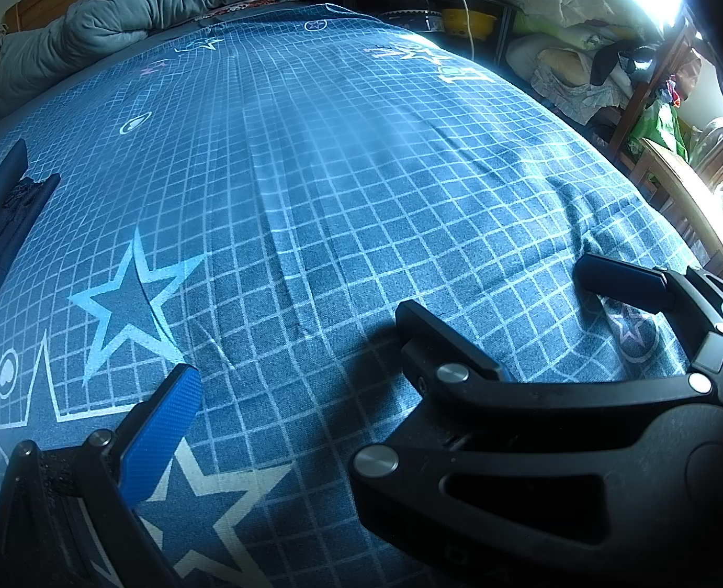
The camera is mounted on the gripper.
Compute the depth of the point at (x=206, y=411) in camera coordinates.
Approximately 11.2 centimeters.
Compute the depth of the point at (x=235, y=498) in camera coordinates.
Approximately 9.2 centimeters.
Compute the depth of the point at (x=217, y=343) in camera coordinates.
Approximately 12.7 centimeters.
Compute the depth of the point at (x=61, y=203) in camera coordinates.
Approximately 20.4 centimeters.
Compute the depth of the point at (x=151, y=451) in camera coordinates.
Approximately 7.5 centimeters.
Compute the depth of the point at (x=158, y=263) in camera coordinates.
Approximately 15.1 centimeters.
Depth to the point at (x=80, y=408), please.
It's 10.5 centimeters away.
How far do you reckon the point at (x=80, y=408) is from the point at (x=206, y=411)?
It comes to 7.3 centimeters.
